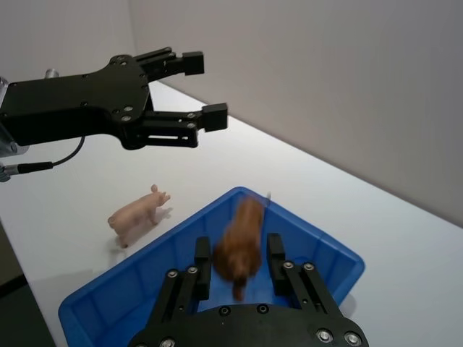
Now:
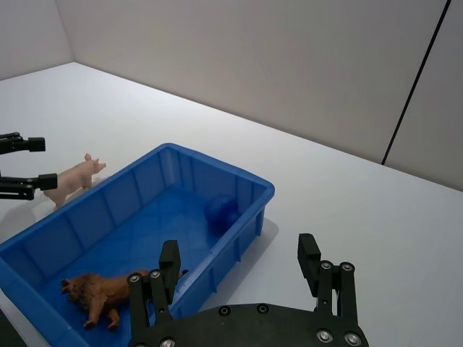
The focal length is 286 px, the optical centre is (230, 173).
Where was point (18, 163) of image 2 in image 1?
[82, 179]
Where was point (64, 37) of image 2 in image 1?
[132, 49]
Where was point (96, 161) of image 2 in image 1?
[163, 194]
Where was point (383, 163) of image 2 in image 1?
out of view
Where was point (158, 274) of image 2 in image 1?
on the gripper
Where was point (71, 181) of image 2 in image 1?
[136, 215]
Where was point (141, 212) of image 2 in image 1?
hidden
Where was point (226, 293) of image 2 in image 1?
out of view
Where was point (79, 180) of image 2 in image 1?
[144, 214]
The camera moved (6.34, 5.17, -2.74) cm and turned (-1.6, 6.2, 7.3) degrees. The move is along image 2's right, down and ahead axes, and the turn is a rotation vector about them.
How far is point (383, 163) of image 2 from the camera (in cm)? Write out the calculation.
Same point in image 1: out of view, so can't triangulate
Estimated depth ≈ 48.9 cm
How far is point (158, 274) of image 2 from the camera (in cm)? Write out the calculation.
Same point in image 1: it moves with the camera, so can't triangulate
Estimated depth ≈ 14.7 cm
